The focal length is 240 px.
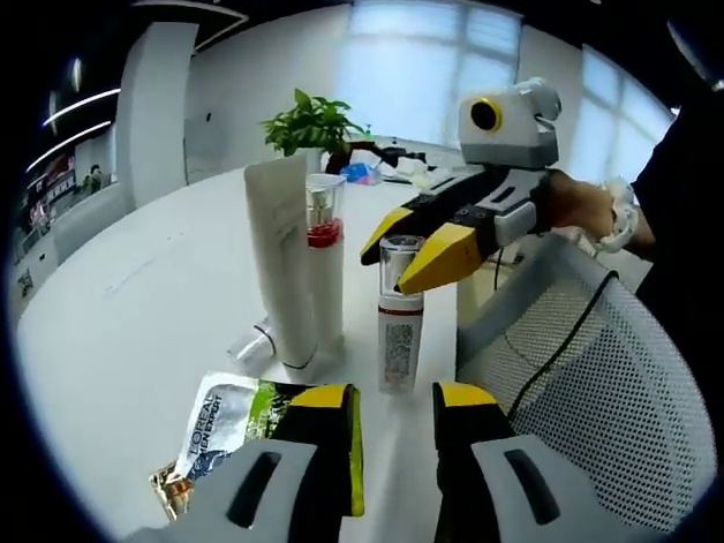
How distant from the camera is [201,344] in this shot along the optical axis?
22.7 centimetres

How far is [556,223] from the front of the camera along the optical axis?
0.538 feet

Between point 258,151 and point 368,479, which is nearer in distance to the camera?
point 368,479

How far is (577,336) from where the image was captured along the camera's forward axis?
125 mm

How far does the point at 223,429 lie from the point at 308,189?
206 millimetres

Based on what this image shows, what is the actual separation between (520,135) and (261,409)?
0.293 meters

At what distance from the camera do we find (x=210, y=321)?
258 mm

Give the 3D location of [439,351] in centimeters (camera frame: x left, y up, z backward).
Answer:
(-8.5, -8.7, -24.8)

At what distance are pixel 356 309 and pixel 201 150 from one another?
128.70 inches

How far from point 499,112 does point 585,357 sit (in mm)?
185

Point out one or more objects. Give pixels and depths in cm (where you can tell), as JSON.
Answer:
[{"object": "white table", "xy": [130, 308]}, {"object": "spray bottle", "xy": [398, 331], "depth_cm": 14.3}, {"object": "white tube", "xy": [283, 264], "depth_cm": 13.4}, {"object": "small clear cap", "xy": [254, 344]}, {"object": "green sachet", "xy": [228, 417], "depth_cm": 16.0}, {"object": "red-collared bottle", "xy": [325, 256], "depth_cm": 18.4}]

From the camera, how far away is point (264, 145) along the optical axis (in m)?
2.161

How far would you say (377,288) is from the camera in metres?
0.337

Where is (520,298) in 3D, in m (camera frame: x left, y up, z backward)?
(-0.163, -0.027, -0.213)

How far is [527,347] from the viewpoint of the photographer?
0.577ft

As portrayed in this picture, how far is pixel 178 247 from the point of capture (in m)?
0.403

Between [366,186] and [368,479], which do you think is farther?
[366,186]
